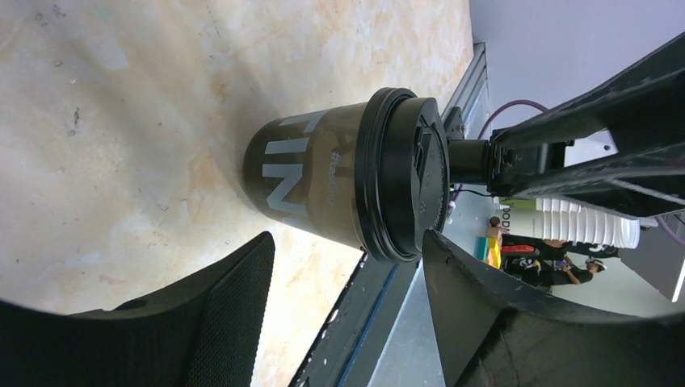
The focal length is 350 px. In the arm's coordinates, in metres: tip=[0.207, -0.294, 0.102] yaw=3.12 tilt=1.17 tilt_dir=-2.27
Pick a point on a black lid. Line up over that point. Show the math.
Black lid: pixel (401, 163)
Going straight down, the gripper lands at: (216, 220)
Gap right in the image: about 0.010 m
Gap up in the image: about 0.032 m
Image right, in the arm's axes = (cos(yaw), sin(yaw)) = (cos(3.12), sin(3.12)) = (-1.000, 0.022)
Image up, in the arm's axes = (-sin(yaw), cos(yaw)) = (-0.022, -1.000)
Move = gap right * image right + gap up * image up = 0.010 * (-1.000, 0.022) + 0.032 * (-0.022, -1.000) = (-0.011, -0.032) m
New position = tip + move = (0.207, -0.294) + (-0.011, -0.032) = (0.196, -0.326) m
Length of the move = sqrt((-0.011)^2 + (-0.032)^2) = 0.034 m
Lined up before moving (within 0.02 m)? 0.034 >= 0.02, so no
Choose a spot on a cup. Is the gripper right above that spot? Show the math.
Cup: pixel (346, 173)
Going straight down, the gripper lands at: (216, 220)
Gap right in the image: about 0.003 m
Gap up in the image: about 0.027 m
Image right, in the arm's axes = (cos(yaw), sin(yaw)) = (cos(3.12), sin(3.12)) = (-1.000, 0.022)
Image up, in the arm's axes = (-sin(yaw), cos(yaw)) = (-0.022, -1.000)
Move = gap right * image right + gap up * image up = 0.003 * (-1.000, 0.022) + 0.027 * (-0.022, -1.000) = (-0.004, -0.027) m
New position = tip + move = (0.207, -0.294) + (-0.004, -0.027) = (0.203, -0.321) m
Length of the move = sqrt((-0.004)^2 + (-0.027)^2) = 0.027 m
Lined up (within 0.02 m)? 0.027 >= 0.02, so no
